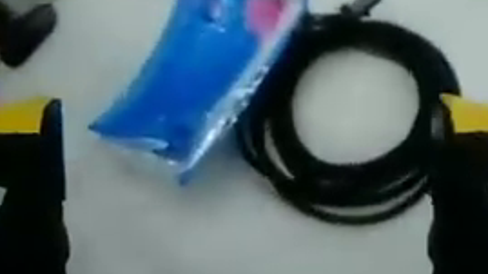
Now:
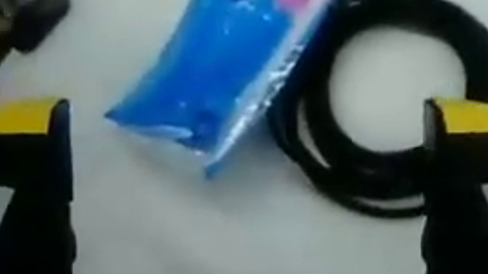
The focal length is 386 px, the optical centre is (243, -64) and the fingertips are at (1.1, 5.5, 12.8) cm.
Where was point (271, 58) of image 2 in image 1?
[239, 77]
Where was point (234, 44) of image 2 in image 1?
[207, 63]
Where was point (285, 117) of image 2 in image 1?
[252, 132]
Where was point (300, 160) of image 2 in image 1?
[266, 171]
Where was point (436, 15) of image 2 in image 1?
[394, 40]
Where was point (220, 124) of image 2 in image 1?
[192, 136]
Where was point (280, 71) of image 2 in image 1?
[247, 89]
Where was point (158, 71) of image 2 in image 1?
[138, 86]
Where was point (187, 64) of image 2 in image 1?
[164, 80]
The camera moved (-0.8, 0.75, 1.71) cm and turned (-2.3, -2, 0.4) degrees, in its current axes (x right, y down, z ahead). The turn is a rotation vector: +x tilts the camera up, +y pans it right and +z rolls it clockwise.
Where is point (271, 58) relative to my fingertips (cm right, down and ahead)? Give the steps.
Same point in image 1: (239, 77)
Lens distortion: small
Without the rotation = (239, 77) rotated by (2.3, 2, -0.4) degrees = (253, 60)
Shift in x = 253 - 271 = -18 px
Pixels from centre = 253 - 243 = 10 px
Depth = (focal length * move right - pixels from centre * move ahead) / shift = (386 * (-0.8) - 10 * 1.71) / (-18) = (-308.8 - 17.1) / (-18) = -325.9 / (-18) = 18.1 cm
Right of the camera ~ 1.3 cm
Down from the camera ~ 5.9 cm
Offset = (right, down, depth) - fingertips = (1.3, 5.9, 18.1) - (1.1, 5.5, 12.8) = (0.2, 0.4, 5.3) cm
Would closing now pinch that exact spot? no
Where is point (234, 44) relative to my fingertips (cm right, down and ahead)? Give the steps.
Same point in image 1: (207, 63)
Lens distortion: too large to triangulate
Depth by eye ~ 18.9 cm
Right of the camera = (x - centre x) * depth / focal length = (234 - 243) * 18.9 / 386 = -0.4 cm
Down from the camera = (y - centre y) * depth / focal length = (44 - (-64)) * 18.9 / 386 = 5.3 cm
Offset = (right, down, depth) - fingertips = (-0.4, 5.3, 18.9) - (1.1, 5.5, 12.8) = (-1.5, -0.2, 6.1) cm
Would closing now pinch that exact spot? no
